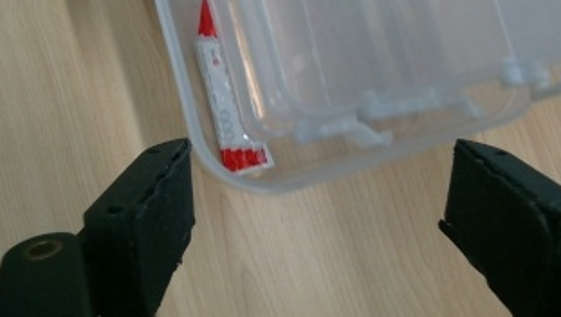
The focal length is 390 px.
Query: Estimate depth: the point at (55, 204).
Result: 23.4 centimeters.
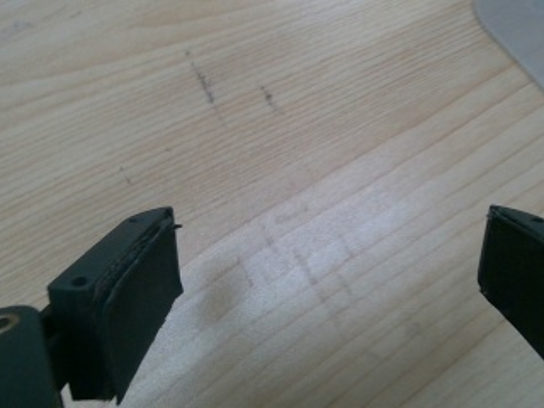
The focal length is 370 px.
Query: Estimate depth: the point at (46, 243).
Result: 13.6 centimeters.
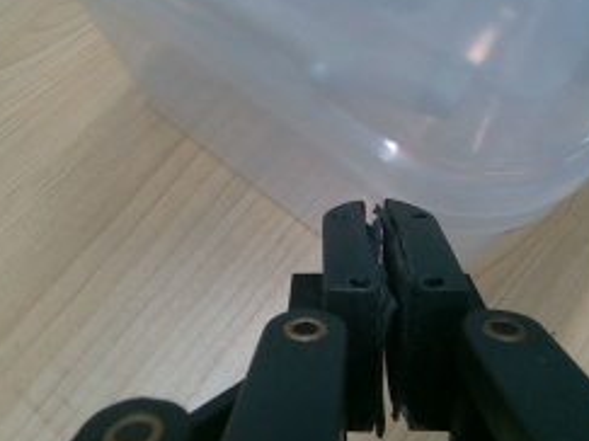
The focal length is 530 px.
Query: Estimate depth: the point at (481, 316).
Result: 7.4 centimeters.
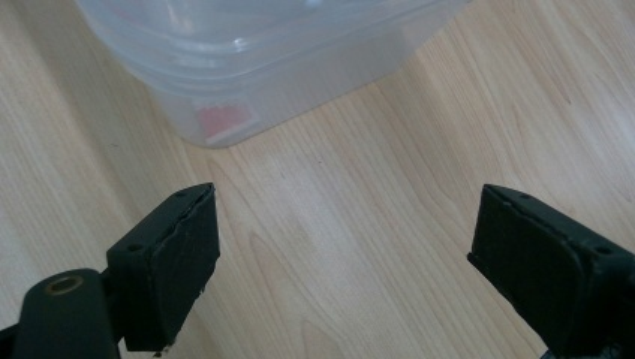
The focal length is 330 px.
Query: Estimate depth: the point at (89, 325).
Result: 5.2 centimeters.
